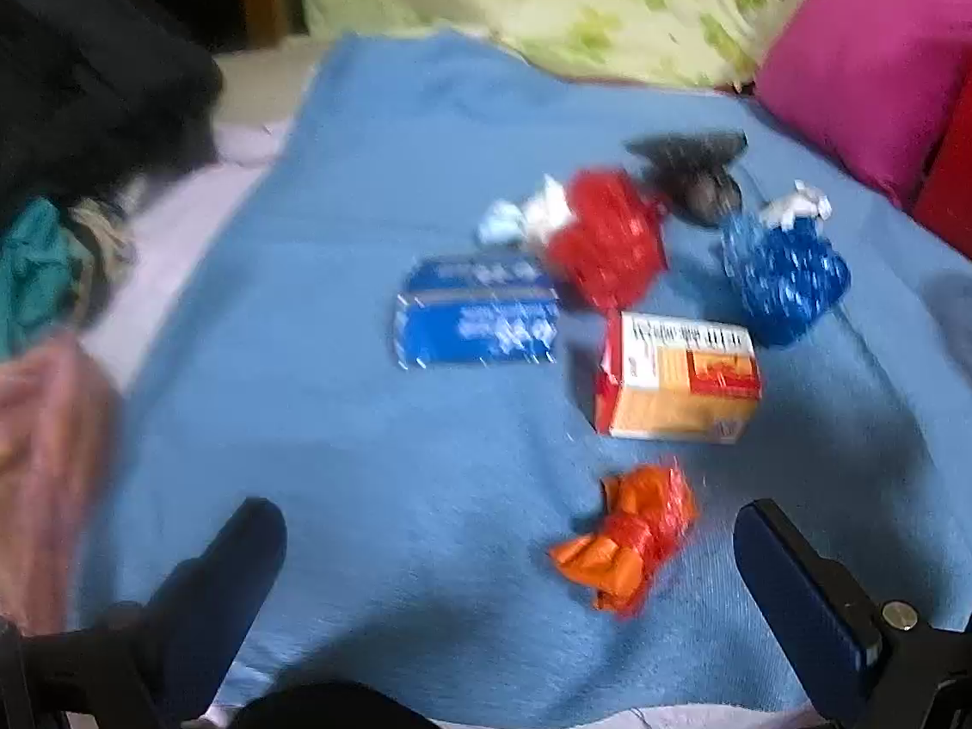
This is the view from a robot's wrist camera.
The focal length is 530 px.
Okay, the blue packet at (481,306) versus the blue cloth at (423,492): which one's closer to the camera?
The blue cloth
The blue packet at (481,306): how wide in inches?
Roughly 3 inches
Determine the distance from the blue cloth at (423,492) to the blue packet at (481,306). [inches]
Roughly 4 inches
